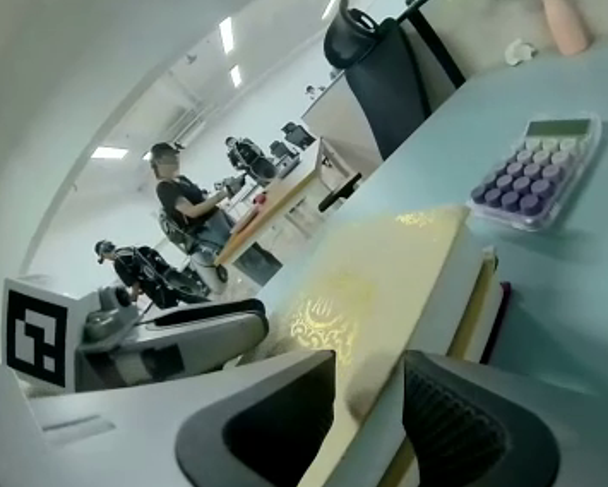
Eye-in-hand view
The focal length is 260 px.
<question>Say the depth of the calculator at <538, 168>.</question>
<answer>15.7 cm</answer>
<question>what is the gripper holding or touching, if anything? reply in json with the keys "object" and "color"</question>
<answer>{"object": "book", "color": "pale yellow"}</answer>
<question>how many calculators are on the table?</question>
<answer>there is one calculator on the table.</answer>
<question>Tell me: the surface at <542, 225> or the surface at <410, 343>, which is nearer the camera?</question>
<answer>the surface at <410, 343></answer>
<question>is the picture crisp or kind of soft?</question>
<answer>kind of soft and a bit blurry</answer>
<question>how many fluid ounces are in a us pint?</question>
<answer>16 fluid ounces</answer>
